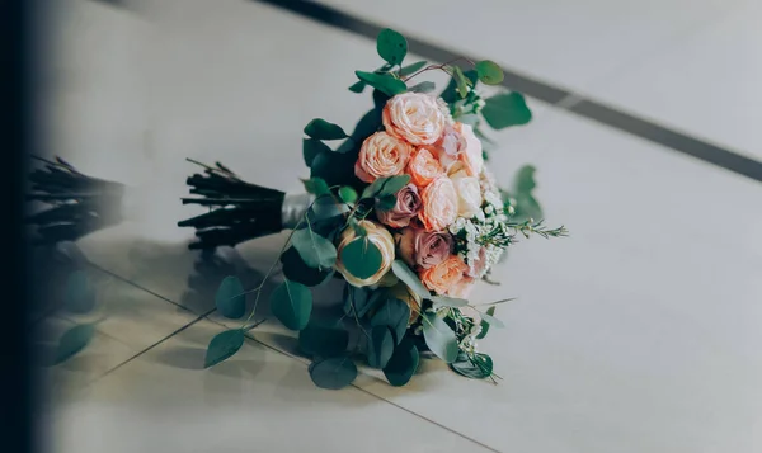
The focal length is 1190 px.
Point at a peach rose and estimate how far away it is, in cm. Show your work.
Pixel: (377, 241)
Edge pixels: (353, 286), (380, 225)
Size in pixels = √((380 − 353)² + (286 − 225)²) = 67 px
Actual size ≈ 6.1 cm
Depth = focal length × actual size ÷ size in pixels = 1190 × 6.1 ÷ 67 = 108.3 cm
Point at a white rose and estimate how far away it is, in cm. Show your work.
Pixel: (466, 194)
Edge pixels: (462, 171), (471, 216)
Size in pixels = √((471 − 462)² + (216 − 171)²) = 46 px
Actual size ≈ 4.3 cm
Depth = focal length × actual size ÷ size in pixels = 1190 × 4.3 ÷ 46 = 111.2 cm
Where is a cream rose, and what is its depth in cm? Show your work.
Pixel: (414, 118)
Edge pixels: (384, 108), (443, 128)
Size in pixels = √((443 − 384)² + (128 − 108)²) = 62 px
Actual size ≈ 5.9 cm
Depth = focal length × actual size ÷ size in pixels = 1190 × 5.9 ÷ 62 = 113.2 cm
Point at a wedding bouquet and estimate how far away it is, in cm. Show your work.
Pixel: (382, 227)
Edge pixels: (211, 364), (501, 71)
Size in pixels = √((501 − 211)² + (364 − 71)²) = 412 px
Actual size ≈ 39.2 cm
Depth = focal length × actual size ÷ size in pixels = 1190 × 39.2 ÷ 412 = 113.2 cm
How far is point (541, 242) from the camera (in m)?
1.429
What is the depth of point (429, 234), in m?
1.105
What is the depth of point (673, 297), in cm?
136.4
